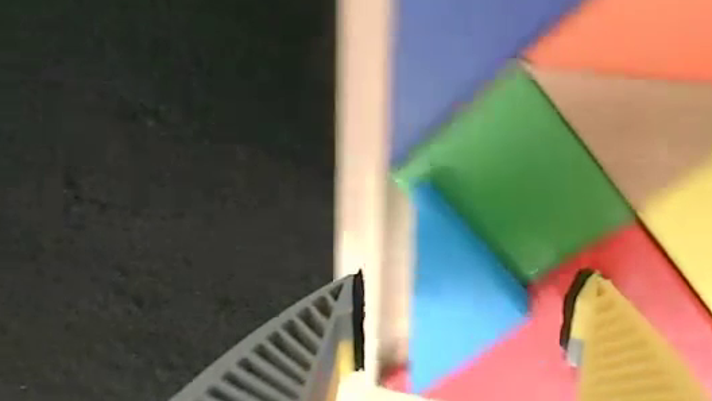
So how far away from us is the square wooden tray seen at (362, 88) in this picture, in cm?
Roughly 13.9 cm from the viewpoint.

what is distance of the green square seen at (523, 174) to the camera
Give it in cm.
It's 13.3 cm away.

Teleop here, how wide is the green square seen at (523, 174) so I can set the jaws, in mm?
Looks like 40 mm.

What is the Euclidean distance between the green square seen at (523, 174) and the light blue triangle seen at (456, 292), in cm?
approx 3.1 cm

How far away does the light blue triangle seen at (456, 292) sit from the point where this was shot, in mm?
I'd estimate 141 mm.

